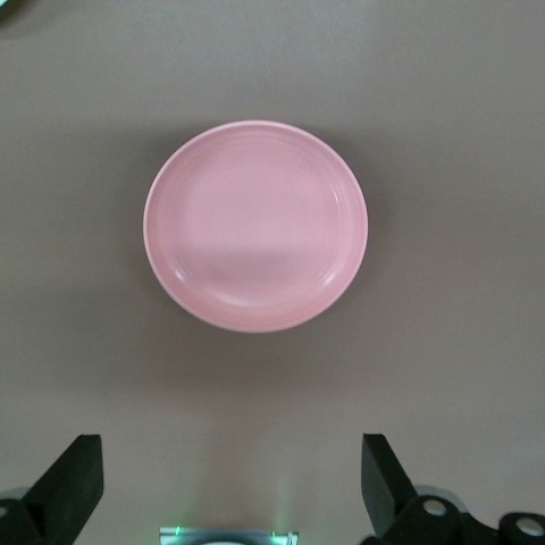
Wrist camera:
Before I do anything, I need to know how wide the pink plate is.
7.8 inches
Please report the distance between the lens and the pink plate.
16.2 inches
